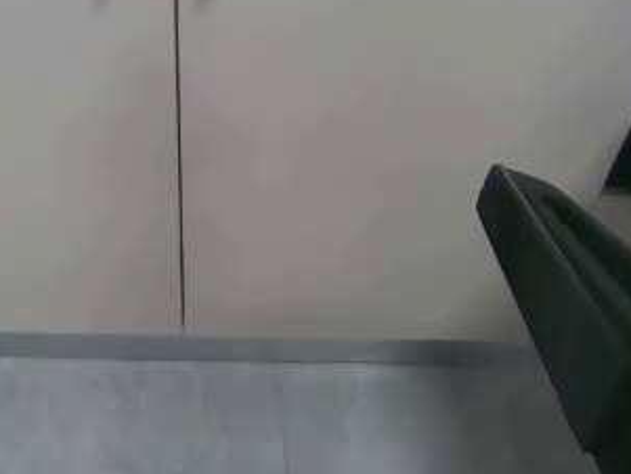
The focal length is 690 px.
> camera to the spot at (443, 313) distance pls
80.1 cm
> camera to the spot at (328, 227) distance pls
69.6 cm
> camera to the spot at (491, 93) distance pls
61.4 cm
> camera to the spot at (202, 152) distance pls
61.7 cm
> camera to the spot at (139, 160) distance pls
61.5 cm
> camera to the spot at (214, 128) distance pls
60.1 cm
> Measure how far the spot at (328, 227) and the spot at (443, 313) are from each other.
19.0 cm
